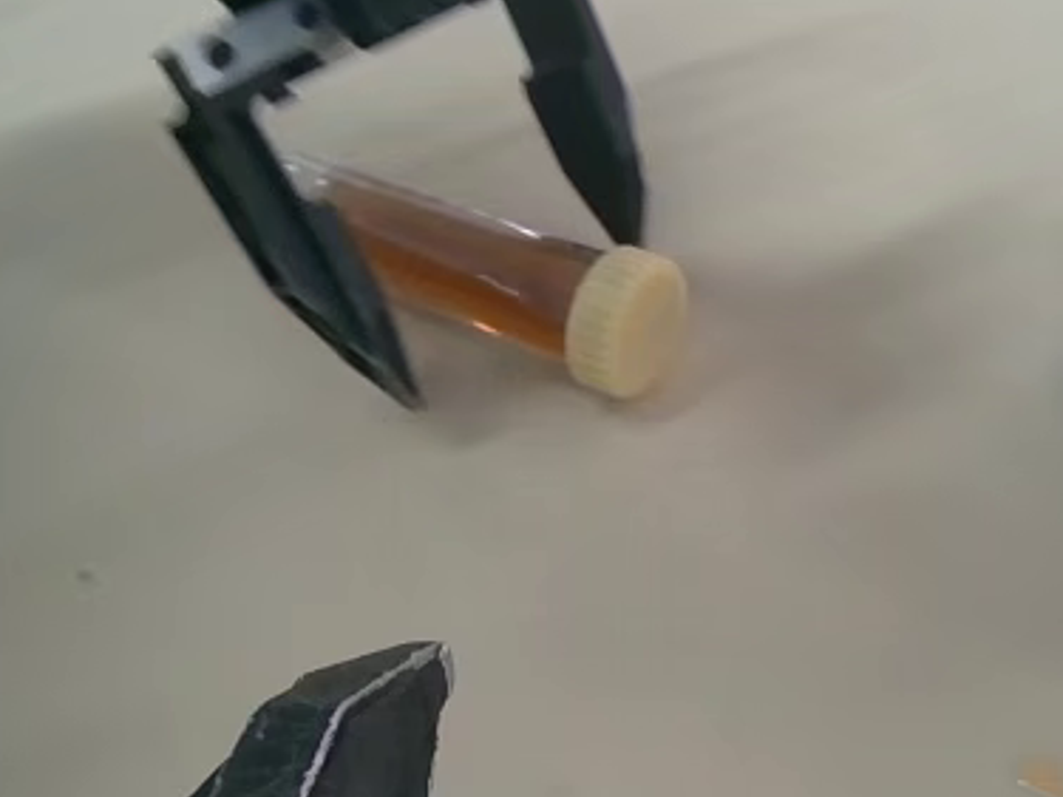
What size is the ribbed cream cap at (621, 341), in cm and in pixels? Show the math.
Actual span ~ 3.3 cm
Edge pixels: (605, 391), (651, 254)
Span in pixels = sqrt((651 - 605)**2 + (391 - 254)**2) = 145 px
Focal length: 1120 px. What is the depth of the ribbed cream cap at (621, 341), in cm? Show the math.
Depth = focal length * actual span / span in pixels = 1120 * 3.3 / 145 = 25.5 cm
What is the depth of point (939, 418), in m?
0.272
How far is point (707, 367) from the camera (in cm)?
28.5
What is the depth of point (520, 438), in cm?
27.5
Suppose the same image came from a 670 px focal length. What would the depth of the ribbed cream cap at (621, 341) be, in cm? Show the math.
Depth = focal length * actual span / span in pixels = 670 * 3.3 / 145 = 15.2 cm
